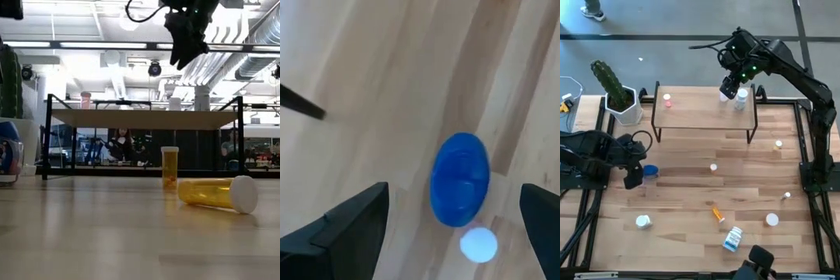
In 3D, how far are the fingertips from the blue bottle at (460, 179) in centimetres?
The gap is 7.3 cm.
